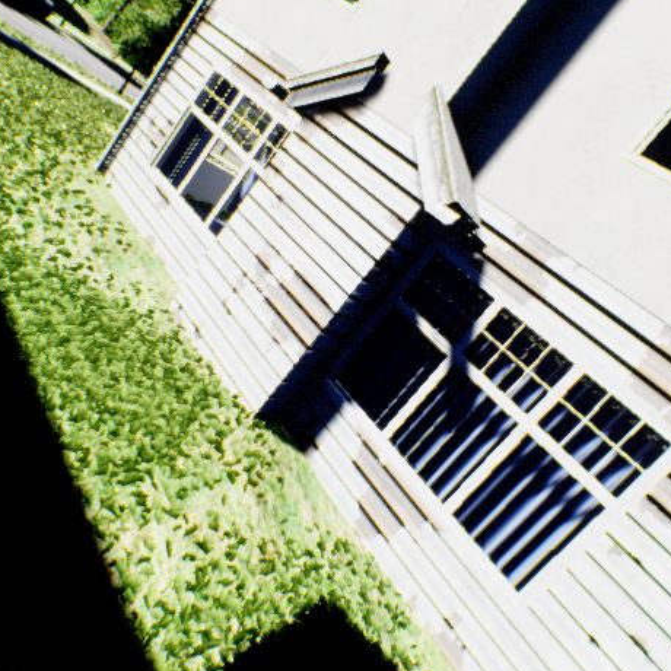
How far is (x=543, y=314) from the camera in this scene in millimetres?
4259

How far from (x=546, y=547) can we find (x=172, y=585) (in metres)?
3.20

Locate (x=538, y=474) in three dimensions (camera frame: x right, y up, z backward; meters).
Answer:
(1.93, -1.30, -4.43)

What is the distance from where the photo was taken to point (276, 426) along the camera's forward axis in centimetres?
556

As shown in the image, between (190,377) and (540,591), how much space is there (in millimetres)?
3789

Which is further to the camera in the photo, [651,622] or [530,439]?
[530,439]

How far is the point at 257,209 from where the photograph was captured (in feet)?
18.1

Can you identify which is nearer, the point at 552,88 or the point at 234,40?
the point at 552,88

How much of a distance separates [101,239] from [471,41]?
5.29 m

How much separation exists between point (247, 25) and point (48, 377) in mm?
6033

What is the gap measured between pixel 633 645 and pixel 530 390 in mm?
2091

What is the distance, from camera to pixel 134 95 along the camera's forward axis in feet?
88.0

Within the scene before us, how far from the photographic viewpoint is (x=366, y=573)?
4.65 meters

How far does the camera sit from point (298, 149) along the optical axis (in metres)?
5.28

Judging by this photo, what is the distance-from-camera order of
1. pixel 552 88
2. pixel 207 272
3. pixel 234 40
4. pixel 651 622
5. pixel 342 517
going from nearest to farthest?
pixel 651 622, pixel 552 88, pixel 342 517, pixel 207 272, pixel 234 40

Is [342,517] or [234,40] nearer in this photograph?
[342,517]

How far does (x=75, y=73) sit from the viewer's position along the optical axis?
20747mm

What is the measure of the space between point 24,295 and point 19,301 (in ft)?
0.36

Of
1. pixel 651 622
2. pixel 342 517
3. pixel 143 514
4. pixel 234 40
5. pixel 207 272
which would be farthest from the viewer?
pixel 234 40

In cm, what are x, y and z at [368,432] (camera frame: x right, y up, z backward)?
(37, -102, -510)

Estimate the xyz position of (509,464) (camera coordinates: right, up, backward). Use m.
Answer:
(1.75, -1.27, -4.69)

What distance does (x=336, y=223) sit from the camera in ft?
16.0

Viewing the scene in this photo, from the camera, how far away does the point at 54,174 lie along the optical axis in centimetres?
712
